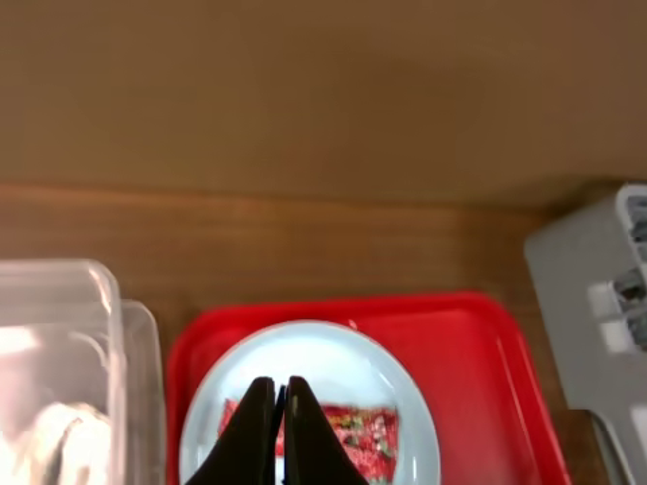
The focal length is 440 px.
What is the direct line distance between the wrapper at pixel (357, 434) and the spot at (144, 99) (cm)?
27.7 cm.
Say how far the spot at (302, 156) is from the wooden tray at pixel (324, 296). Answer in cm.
Not visible.
